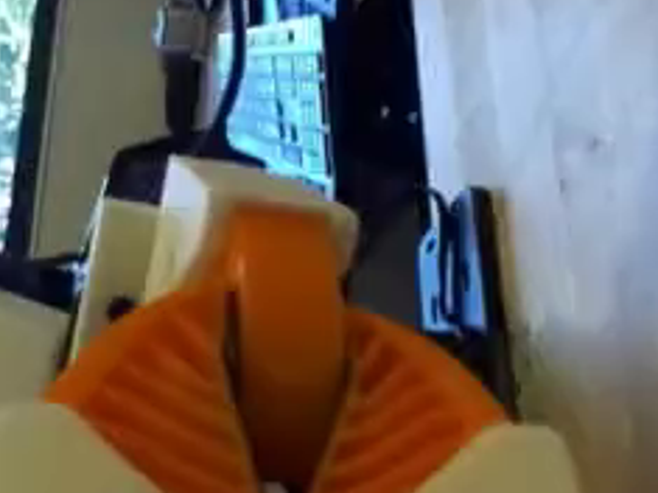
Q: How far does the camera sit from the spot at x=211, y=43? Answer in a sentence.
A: Relative to the camera, the spot at x=211, y=43 sits at a depth of 193.3 centimeters.
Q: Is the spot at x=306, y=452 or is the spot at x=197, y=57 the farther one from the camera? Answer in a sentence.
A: Comparing the spot at x=197, y=57 and the spot at x=306, y=452, the more distant object is the spot at x=197, y=57.
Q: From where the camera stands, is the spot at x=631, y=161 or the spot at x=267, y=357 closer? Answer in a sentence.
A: Of the spot at x=631, y=161 and the spot at x=267, y=357, the lower depth value goes to the spot at x=267, y=357.
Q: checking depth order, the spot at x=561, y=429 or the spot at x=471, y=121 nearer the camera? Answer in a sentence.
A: In the depth comparison of the spot at x=561, y=429 and the spot at x=471, y=121, the closer one is the spot at x=561, y=429.
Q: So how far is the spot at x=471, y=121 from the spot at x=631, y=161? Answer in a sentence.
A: Measured in 3D, the distance from the spot at x=471, y=121 to the spot at x=631, y=161 is 15.5 centimeters.
